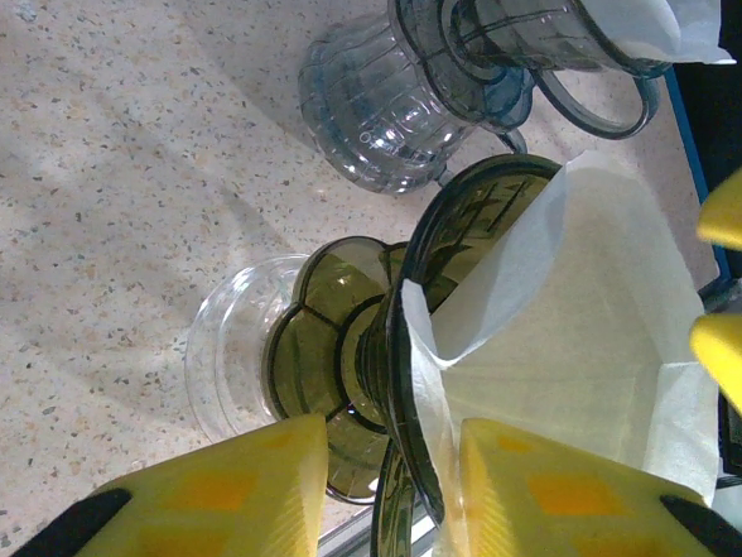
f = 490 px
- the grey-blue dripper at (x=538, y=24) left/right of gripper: Right.
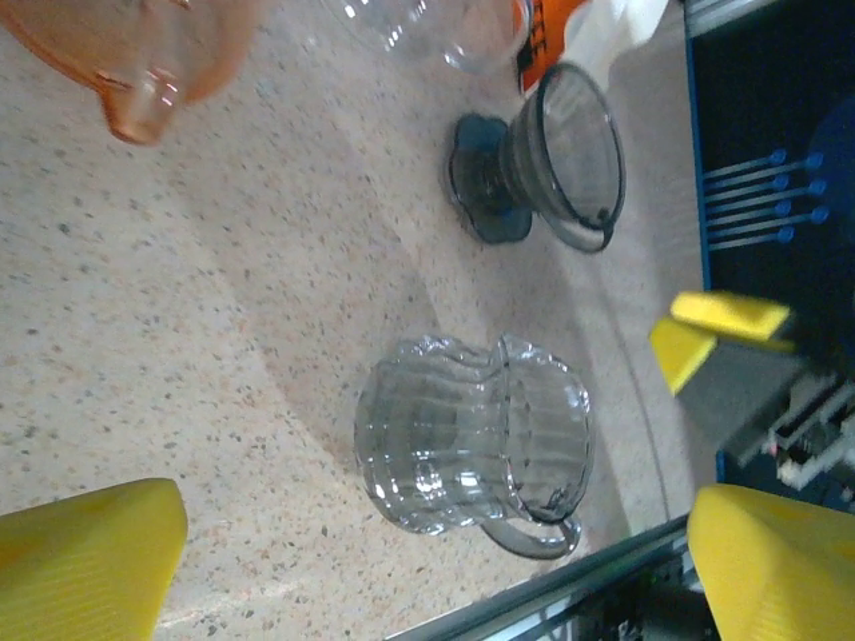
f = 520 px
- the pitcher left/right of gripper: Right.
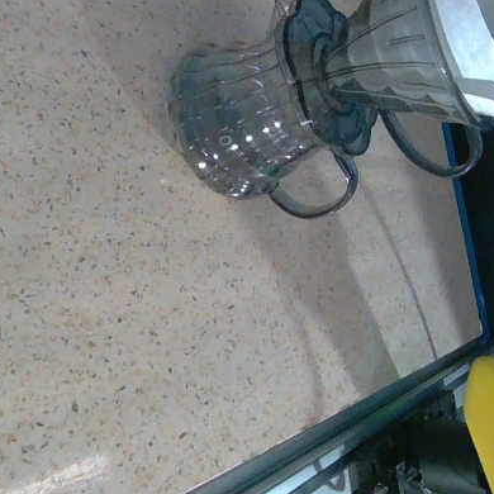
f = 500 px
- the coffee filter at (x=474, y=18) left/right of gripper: Right.
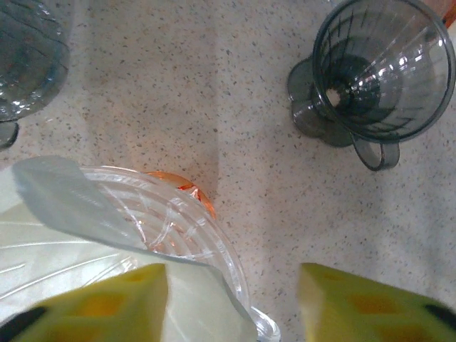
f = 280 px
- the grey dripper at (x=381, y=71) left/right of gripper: Right.
